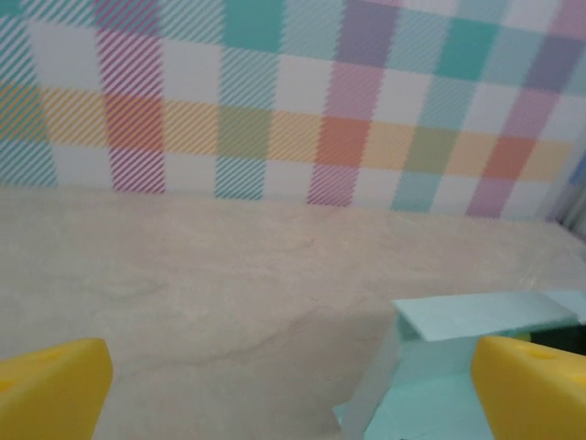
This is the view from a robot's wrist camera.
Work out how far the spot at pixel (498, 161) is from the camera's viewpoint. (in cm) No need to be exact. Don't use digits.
seventy-one centimetres
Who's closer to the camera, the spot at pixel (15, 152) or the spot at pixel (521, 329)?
the spot at pixel (521, 329)
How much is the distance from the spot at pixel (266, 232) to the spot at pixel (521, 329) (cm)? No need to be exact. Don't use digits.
thirty-nine centimetres
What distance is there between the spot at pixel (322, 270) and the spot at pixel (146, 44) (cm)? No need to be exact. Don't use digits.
forty-two centimetres
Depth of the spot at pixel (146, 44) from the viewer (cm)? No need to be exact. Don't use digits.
fifty-two centimetres
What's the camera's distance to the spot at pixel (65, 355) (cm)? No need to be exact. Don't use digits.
eight centimetres
